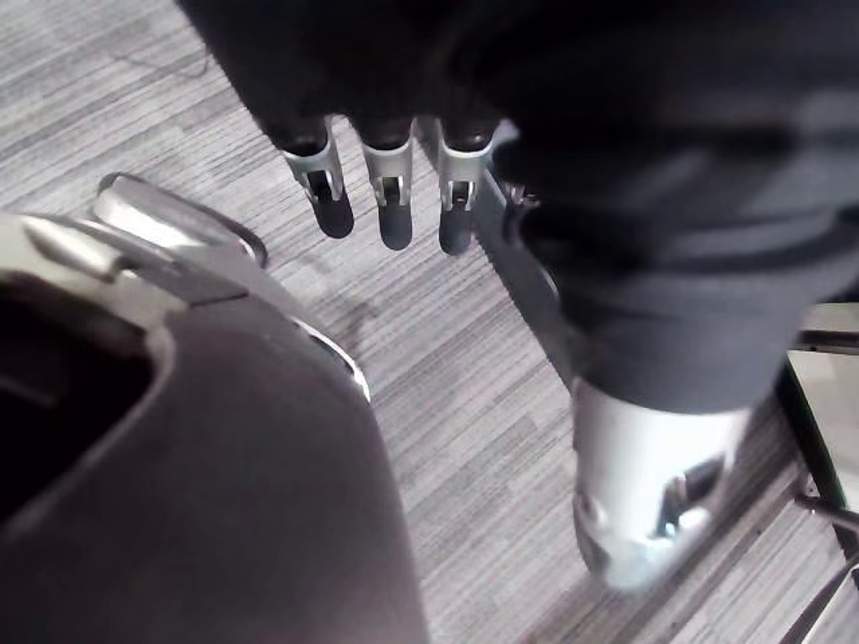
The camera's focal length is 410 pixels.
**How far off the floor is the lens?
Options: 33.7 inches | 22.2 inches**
22.2 inches

